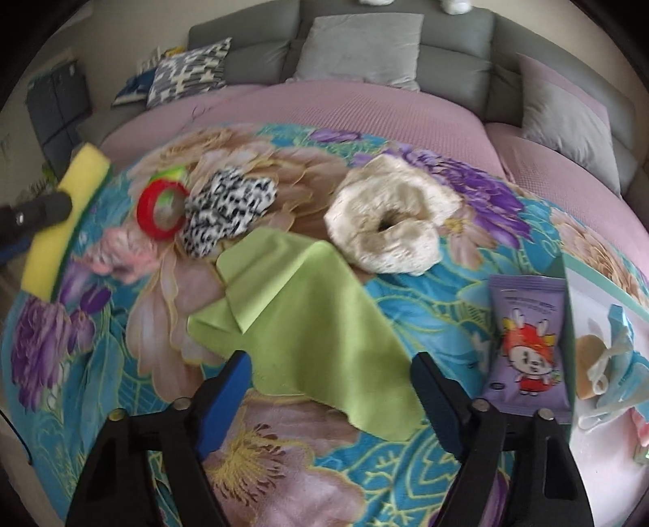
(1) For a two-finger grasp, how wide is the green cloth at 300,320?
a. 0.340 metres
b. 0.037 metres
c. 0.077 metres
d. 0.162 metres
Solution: c
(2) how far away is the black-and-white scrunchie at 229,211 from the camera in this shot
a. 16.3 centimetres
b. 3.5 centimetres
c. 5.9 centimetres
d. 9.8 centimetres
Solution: a
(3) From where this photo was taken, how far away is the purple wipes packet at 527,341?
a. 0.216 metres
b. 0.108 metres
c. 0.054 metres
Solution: b
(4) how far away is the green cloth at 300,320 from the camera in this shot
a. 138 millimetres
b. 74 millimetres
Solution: a
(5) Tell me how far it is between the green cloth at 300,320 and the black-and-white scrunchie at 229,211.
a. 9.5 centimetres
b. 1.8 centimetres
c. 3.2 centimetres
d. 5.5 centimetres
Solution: a
